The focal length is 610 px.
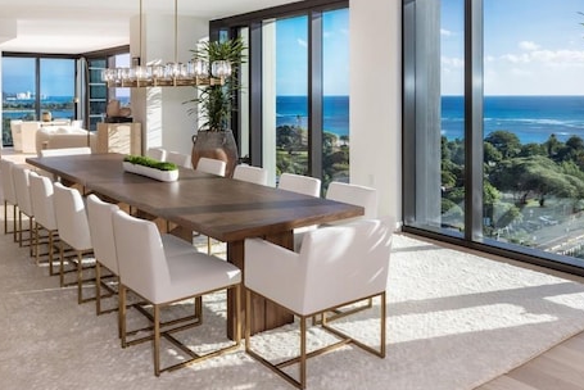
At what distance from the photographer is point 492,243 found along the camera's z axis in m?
5.53

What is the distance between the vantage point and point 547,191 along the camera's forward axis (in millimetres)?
5224

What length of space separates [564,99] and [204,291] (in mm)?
3491

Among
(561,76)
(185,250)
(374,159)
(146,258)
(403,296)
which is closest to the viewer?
(146,258)

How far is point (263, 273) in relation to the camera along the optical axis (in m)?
3.13

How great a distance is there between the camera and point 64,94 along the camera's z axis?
1635 centimetres

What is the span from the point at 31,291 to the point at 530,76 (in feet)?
14.2

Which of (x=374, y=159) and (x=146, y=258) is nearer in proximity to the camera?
(x=146, y=258)

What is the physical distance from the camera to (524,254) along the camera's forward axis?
17.1 ft

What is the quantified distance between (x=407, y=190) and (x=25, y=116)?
13.0 meters

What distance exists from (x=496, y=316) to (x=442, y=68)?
286 cm

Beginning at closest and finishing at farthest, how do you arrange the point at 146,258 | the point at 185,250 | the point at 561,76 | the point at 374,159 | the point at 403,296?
the point at 146,258 → the point at 185,250 → the point at 403,296 → the point at 561,76 → the point at 374,159

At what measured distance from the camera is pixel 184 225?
3276mm

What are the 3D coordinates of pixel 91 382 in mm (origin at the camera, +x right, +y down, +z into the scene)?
(-961, 902, 2969)

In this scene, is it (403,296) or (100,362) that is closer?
(100,362)

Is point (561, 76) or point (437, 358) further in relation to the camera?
point (561, 76)

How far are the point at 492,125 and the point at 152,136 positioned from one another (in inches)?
196

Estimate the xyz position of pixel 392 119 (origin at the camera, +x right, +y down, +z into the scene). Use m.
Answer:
(1.00, -0.75, 6.13)

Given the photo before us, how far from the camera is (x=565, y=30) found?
499 cm

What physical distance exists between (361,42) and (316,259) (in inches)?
158

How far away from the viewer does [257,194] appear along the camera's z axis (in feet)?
13.5

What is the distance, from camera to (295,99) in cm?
805

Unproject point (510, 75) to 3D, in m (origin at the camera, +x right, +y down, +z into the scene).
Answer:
(1.92, -1.06, 5.38)
